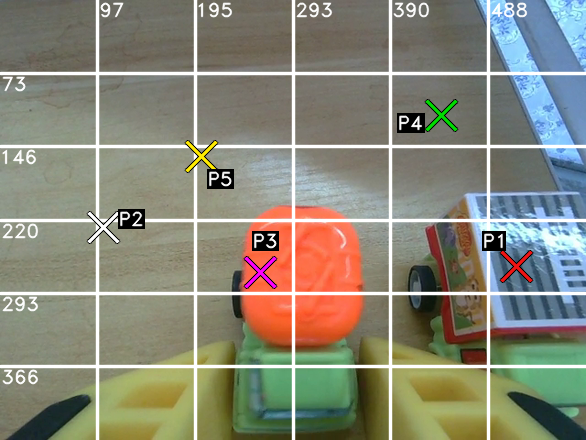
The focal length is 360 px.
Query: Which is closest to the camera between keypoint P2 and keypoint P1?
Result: keypoint P1
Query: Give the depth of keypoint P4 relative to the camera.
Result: approx. 5.1 in
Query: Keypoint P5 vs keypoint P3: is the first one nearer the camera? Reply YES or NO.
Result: NO
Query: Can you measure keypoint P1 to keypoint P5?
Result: approx. 3.9 in
